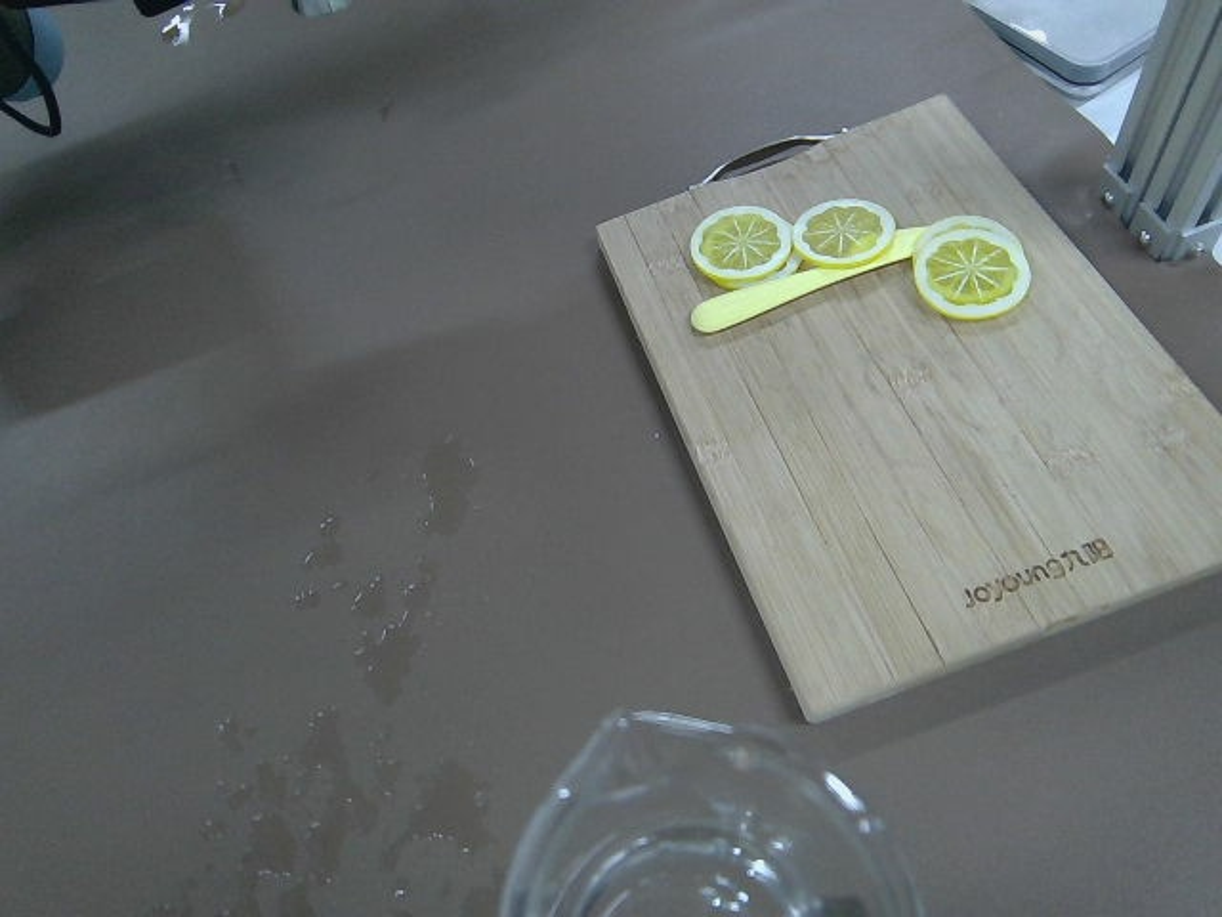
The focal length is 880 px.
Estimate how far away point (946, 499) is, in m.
0.424
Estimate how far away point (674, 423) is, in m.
0.493
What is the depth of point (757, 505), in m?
0.441
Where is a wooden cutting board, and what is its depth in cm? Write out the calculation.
Location: (940, 491)
Opposite edges: (702, 476), (1130, 312)
Apparent size = sqrt((1130 - 702)^2 + (476 - 312)^2) = 458 px
Real size ≈ 23.7 cm
Distance = focal length * real size / apparent size = 880 * 23.7 / 458 = 45.5 cm
